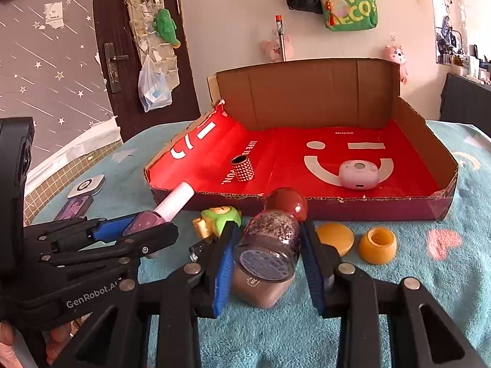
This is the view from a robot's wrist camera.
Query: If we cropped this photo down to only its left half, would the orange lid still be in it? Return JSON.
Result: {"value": "no"}
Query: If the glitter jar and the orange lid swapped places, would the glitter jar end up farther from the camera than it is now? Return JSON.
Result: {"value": "yes"}
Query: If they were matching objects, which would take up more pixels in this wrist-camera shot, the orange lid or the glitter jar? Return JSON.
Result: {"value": "the glitter jar"}
